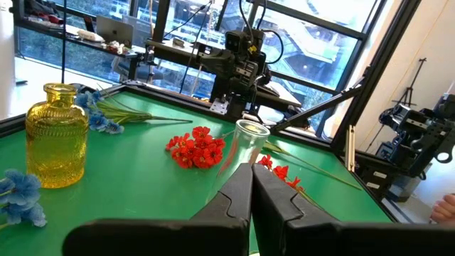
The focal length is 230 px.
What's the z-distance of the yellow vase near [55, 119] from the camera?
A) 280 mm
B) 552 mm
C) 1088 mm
A
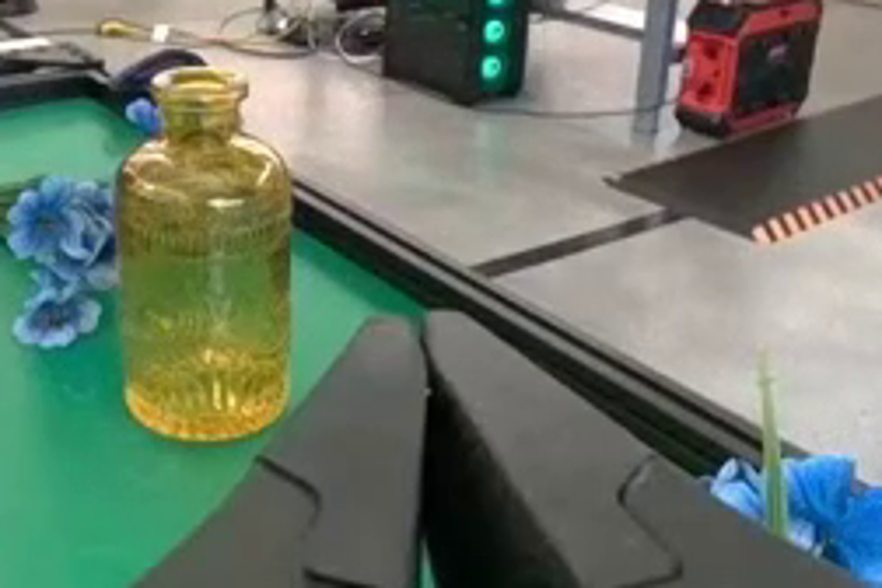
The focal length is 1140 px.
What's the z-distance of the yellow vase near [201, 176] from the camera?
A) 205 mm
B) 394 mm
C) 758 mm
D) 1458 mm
B
